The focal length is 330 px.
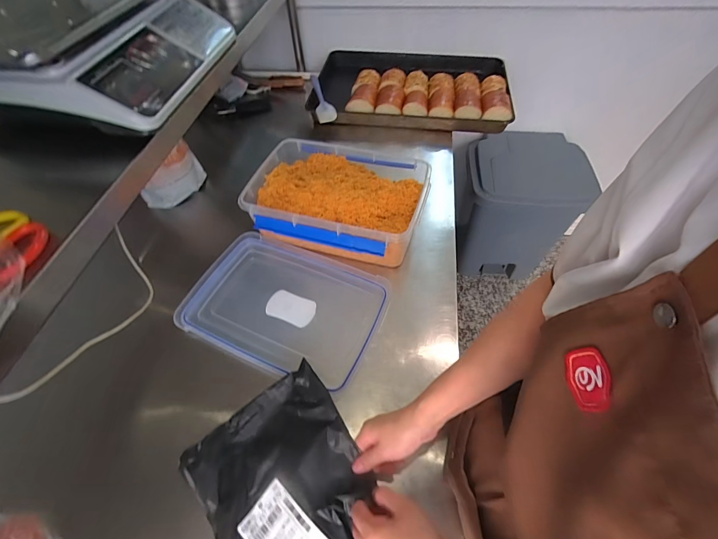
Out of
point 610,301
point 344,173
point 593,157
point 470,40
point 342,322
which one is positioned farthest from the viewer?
point 593,157

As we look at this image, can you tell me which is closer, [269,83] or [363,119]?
[363,119]

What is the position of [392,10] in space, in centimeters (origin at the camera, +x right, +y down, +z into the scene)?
(11.2, -86.4, 110.2)

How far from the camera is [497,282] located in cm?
160.9

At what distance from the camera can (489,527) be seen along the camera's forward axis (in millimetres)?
352

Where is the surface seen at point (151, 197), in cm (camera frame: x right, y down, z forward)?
(-52.2, -18.1, 83.2)

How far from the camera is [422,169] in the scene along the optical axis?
2.384 feet

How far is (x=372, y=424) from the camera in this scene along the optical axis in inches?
17.46

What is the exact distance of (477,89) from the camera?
95.3cm

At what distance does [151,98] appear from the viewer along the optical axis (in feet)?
1.521

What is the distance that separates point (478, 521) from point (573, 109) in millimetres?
1402

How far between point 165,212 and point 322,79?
823mm

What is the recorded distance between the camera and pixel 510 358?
0.377 m

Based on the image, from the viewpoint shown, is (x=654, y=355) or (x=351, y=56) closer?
(x=654, y=355)

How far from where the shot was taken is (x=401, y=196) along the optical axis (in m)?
0.684

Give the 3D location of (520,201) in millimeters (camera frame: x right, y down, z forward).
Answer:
(585, -245, 1196)

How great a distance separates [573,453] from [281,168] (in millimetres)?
732

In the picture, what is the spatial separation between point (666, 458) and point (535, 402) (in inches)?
4.22

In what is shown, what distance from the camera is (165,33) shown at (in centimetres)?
53.8

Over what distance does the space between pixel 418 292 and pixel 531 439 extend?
1.327 ft

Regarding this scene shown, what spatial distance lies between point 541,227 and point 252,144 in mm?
1206

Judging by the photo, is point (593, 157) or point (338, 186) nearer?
point (338, 186)

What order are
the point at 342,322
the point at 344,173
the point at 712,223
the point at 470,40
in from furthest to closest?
the point at 470,40, the point at 344,173, the point at 342,322, the point at 712,223
